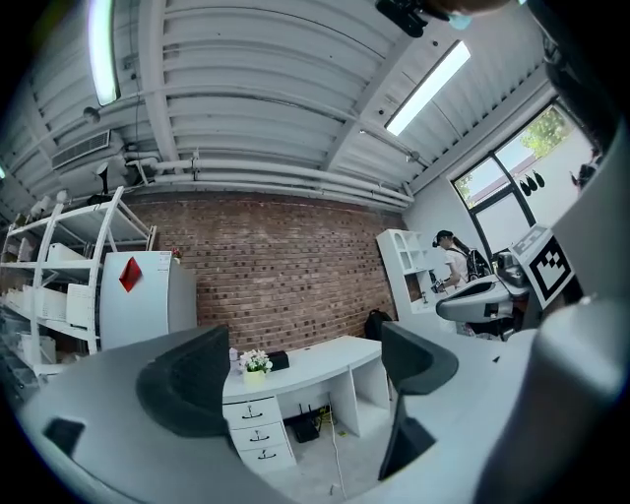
- What is the direct line distance between the surface at (x=334, y=247) and the surface at (x=345, y=307)?
- ~0.74 m
- What is the direct line distance between the surface at (x=310, y=367) and the surface at (x=409, y=315)?
- ~1.49 m
- What is the direct line distance between the surface at (x=374, y=169) and the surface at (x=401, y=223)?
- ~1.28 m
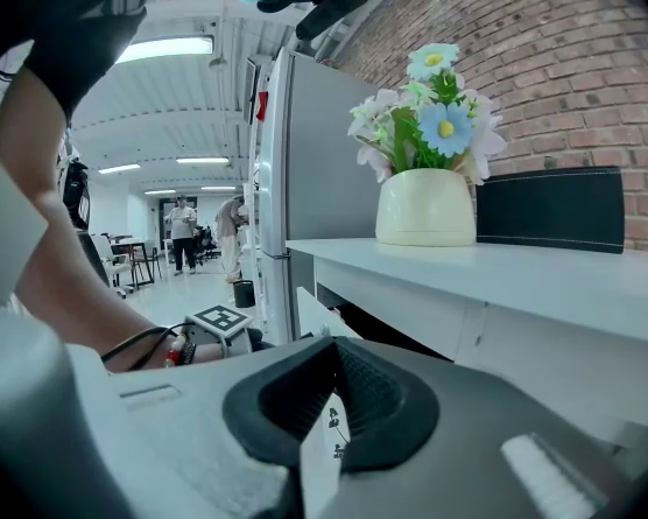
- What is the direct line distance between the surface at (x=485, y=175) and the surface at (x=230, y=133)?
- ~3.77 m
- What is the direct line distance between the surface at (x=272, y=167) and the surface at (x=346, y=176)?
- ~0.28 m
- What is the direct line distance between the surface at (x=204, y=167) and the surface at (x=236, y=332)?
- ~4.16 m
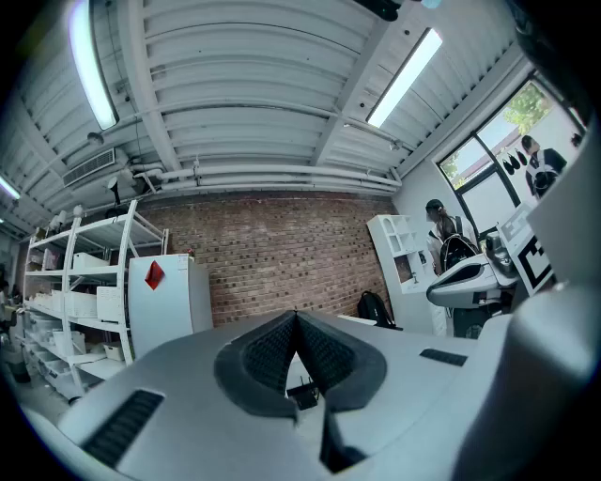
- What is the direct line distance between the surface at (x=238, y=178) and the surface at (x=284, y=263)?
- ~1.16 m
- What is the direct line distance between the surface at (x=239, y=179) and the surface at (x=189, y=320)?
- ~1.51 m
- What is the direct line distance between the surface at (x=283, y=190) and the surface at (x=214, y=319)?
- ~1.85 m
